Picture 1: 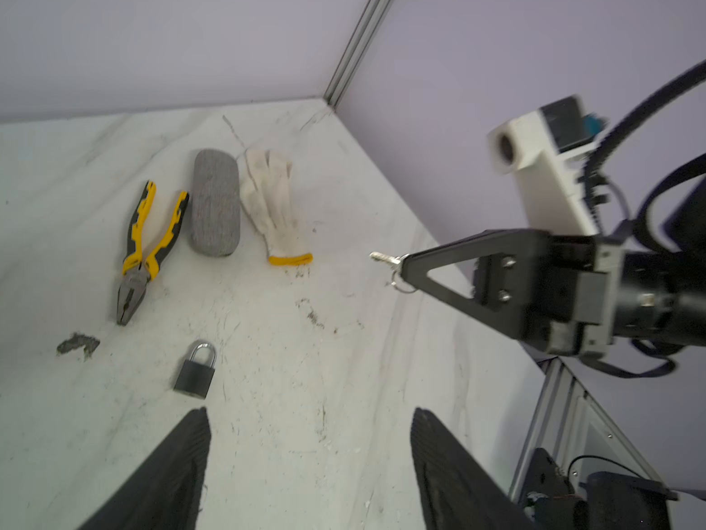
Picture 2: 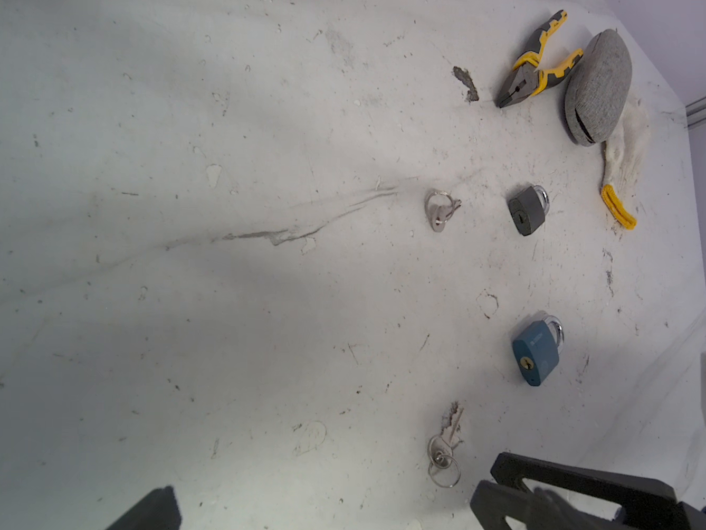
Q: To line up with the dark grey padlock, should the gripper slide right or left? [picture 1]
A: Left.
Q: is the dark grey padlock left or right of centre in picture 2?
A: Right.
